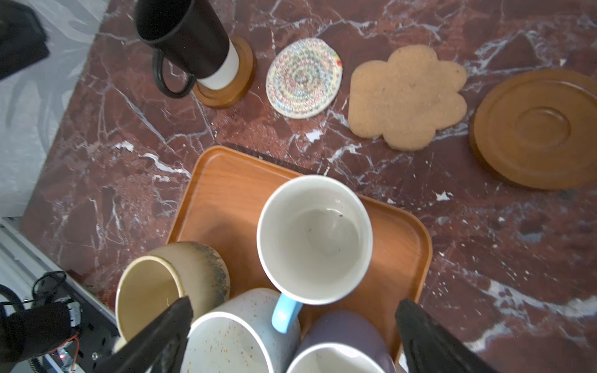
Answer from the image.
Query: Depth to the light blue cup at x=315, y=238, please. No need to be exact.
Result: ~246 mm
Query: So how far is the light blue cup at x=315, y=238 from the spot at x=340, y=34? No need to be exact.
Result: ~256 mm
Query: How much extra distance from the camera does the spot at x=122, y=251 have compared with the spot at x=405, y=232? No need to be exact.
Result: ~121 mm
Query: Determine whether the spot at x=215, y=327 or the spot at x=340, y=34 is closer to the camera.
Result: the spot at x=215, y=327
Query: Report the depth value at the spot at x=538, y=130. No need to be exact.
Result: ~199 mm
